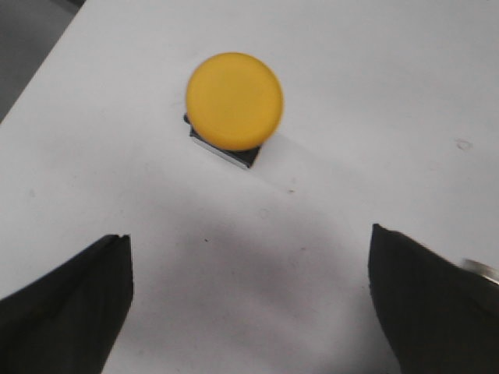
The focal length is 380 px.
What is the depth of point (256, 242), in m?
0.217
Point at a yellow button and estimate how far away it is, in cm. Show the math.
Position in the image: (235, 99)
Edge pixels: (186, 101), (283, 101)
Size in pixels = 283 - 186 = 97 px
Physical size ≈ 3.8 cm
Depth = focal length × physical size / size in pixels = 380 × 3.8 / 97 = 14.9 cm
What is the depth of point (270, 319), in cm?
21.2
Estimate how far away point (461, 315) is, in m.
0.075
